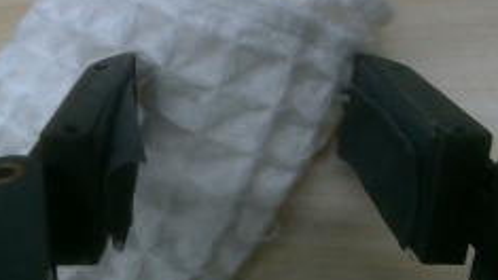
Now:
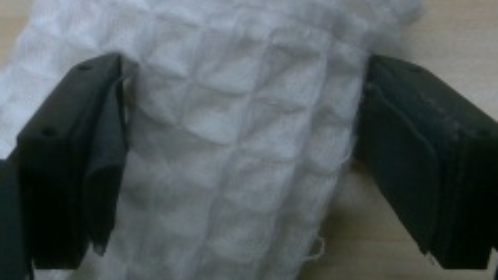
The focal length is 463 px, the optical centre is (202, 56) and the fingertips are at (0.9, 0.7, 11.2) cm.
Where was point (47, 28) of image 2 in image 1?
[49, 12]
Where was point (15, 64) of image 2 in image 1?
[18, 43]
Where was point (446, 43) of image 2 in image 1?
[421, 29]
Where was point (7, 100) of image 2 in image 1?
[6, 75]
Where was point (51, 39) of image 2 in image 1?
[51, 22]
